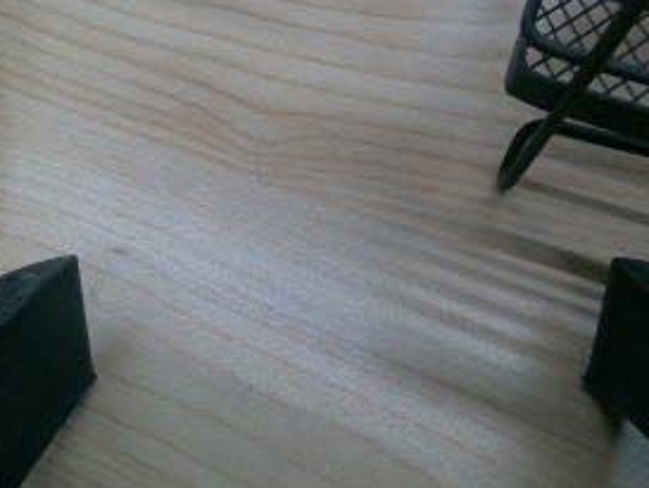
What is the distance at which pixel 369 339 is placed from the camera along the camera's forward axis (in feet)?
0.325

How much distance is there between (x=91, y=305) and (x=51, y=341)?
0.030 meters

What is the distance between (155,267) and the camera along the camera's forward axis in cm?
10.3

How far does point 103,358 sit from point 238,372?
0.026 m

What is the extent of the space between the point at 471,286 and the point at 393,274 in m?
0.016

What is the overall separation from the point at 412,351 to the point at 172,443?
4.6 centimetres

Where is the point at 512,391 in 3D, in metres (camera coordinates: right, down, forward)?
(0.034, 0.027, 0.096)

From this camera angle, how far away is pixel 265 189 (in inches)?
4.44

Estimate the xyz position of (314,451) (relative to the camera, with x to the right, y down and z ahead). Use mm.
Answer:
(-2, 36, 89)

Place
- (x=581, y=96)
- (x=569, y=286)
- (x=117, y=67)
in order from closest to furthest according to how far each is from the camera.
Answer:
(x=581, y=96) → (x=569, y=286) → (x=117, y=67)

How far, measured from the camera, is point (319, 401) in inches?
3.67

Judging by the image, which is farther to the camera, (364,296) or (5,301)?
(364,296)

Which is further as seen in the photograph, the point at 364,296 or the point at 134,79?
the point at 134,79

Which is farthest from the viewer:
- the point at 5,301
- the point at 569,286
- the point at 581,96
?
the point at 569,286

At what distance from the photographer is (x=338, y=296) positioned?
0.103 metres

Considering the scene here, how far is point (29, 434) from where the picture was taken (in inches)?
2.61

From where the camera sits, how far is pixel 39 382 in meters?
0.067

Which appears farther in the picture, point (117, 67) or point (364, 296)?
point (117, 67)

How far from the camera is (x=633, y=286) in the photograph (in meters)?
0.079

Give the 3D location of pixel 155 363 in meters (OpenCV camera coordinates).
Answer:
(-0.032, 0.022, 0.095)

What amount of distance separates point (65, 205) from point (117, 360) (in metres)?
0.037

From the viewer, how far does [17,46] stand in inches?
5.06

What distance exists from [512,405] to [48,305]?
79 millimetres
